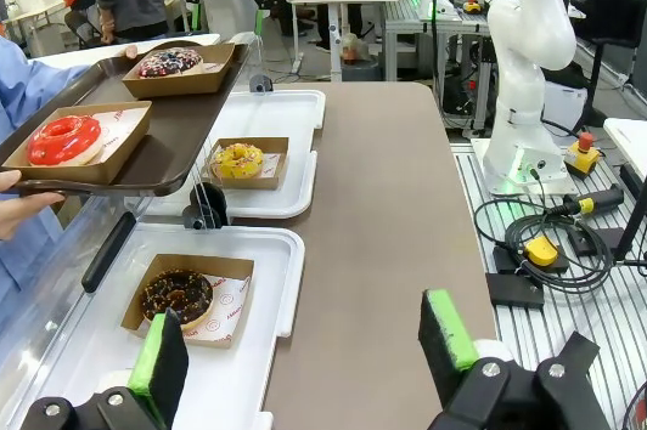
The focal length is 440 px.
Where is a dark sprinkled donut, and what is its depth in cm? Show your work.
Location: (184, 290)
Edges: (141, 297), (212, 297)
Span in pixels = 212 - 141 = 71 px
Actual span ≈ 9.0 cm
Distance from the camera = focal length * actual span / span in pixels = 440 * 9.0 / 71 = 55.8 cm
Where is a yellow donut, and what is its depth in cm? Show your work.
Location: (241, 160)
Edges: (212, 160), (263, 160)
Span in pixels = 263 - 212 = 51 px
Actual span ≈ 9.0 cm
Distance from the camera = focal length * actual span / span in pixels = 440 * 9.0 / 51 = 77.6 cm
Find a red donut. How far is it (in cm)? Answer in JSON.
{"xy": [68, 140], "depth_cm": 43.7}
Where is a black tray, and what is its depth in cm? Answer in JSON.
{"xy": [157, 169], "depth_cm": 44.1}
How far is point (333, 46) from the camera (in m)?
2.346
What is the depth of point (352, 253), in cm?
60.4
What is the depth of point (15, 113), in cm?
66.3
